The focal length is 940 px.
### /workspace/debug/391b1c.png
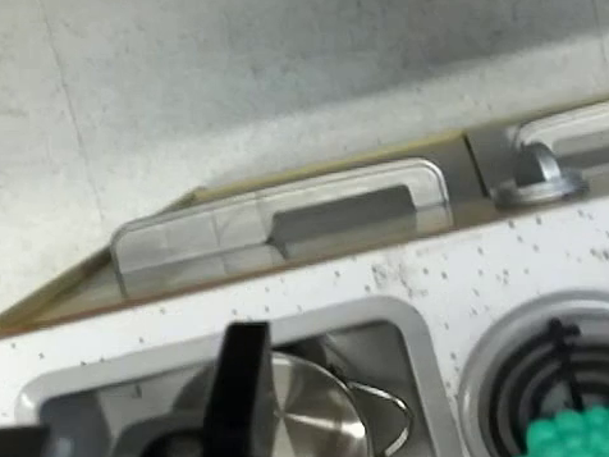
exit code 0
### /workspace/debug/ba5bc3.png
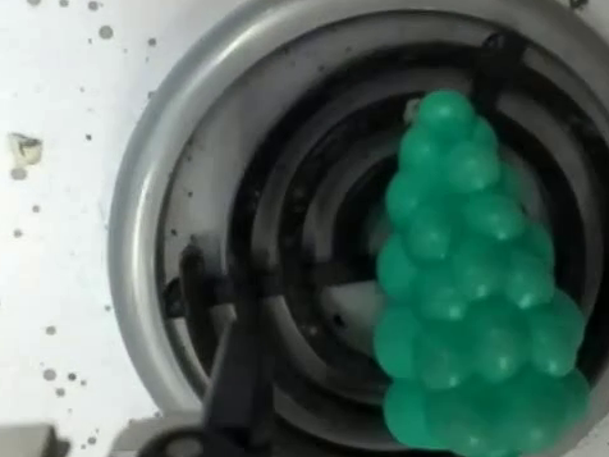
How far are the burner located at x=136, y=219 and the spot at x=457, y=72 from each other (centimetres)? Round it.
8 centimeters

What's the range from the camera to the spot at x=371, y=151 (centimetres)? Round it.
21 centimeters

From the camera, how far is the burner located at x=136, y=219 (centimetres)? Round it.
21 centimeters

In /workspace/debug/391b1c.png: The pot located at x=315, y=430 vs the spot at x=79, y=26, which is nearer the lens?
The pot located at x=315, y=430

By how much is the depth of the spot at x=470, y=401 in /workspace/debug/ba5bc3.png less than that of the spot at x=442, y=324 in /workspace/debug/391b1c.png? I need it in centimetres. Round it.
35 centimeters

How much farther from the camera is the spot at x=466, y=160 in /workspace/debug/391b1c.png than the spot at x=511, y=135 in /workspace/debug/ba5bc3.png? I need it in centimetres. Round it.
57 centimeters

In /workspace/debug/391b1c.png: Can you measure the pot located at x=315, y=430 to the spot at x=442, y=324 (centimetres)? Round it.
11 centimeters

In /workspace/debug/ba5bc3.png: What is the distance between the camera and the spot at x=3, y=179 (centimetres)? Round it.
22 centimeters

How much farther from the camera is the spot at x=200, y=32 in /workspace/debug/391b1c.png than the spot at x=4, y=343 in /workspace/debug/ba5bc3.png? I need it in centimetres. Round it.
87 centimeters

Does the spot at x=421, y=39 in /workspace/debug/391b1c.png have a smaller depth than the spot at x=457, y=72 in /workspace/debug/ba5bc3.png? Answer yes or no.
No

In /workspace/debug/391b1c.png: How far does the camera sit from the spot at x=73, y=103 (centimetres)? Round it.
115 centimeters

